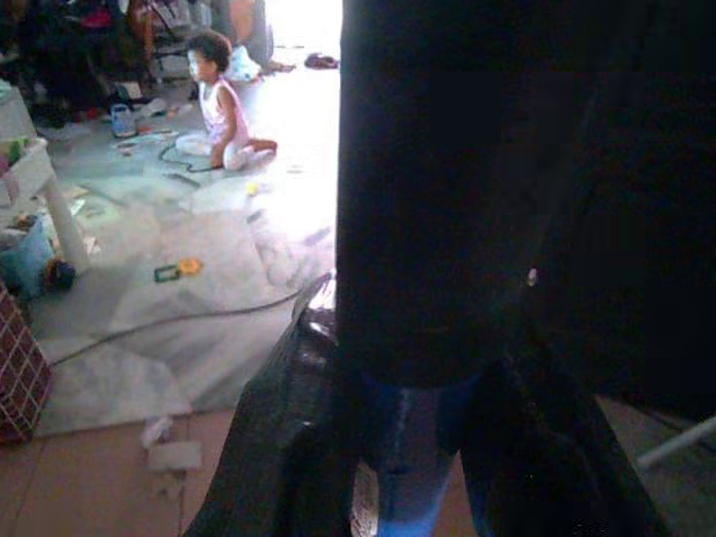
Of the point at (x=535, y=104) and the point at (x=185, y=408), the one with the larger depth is the point at (x=185, y=408).
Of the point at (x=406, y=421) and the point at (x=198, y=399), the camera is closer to the point at (x=406, y=421).
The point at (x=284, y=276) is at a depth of 137 centimeters.
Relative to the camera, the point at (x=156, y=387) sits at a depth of 103 centimeters.
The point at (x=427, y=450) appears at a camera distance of 8 centimeters.
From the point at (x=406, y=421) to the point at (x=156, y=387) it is 110 centimeters.
